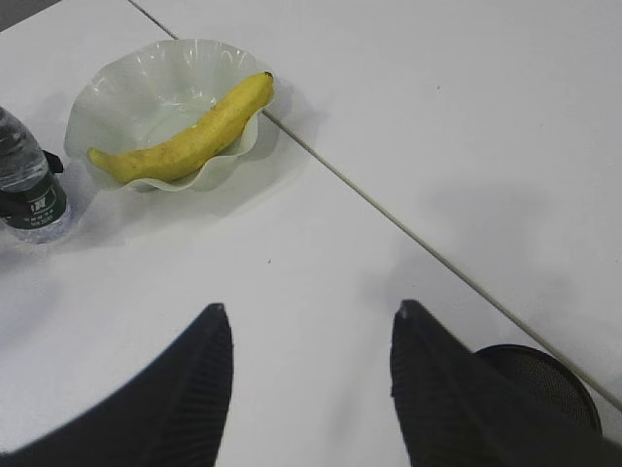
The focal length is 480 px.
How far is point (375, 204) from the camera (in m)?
0.477
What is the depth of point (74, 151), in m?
0.495
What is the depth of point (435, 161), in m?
0.497
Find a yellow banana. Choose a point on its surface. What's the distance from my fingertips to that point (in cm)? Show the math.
Where the fingertips would meet: pixel (308, 315), depth ≈ 12.1 cm
Yellow banana: pixel (176, 158), depth ≈ 49.5 cm
Ahead = object depth - fingertip depth = 49.5 - 12.1 = 37.4 cm
Right of the fingertips ≈ -14.1 cm
Down from the fingertips ≈ -8.4 cm
Total distance = √(ahead² + right² + down²) = √(37.4² + (-14.1)² + (-8.4)²) = 40.8 cm
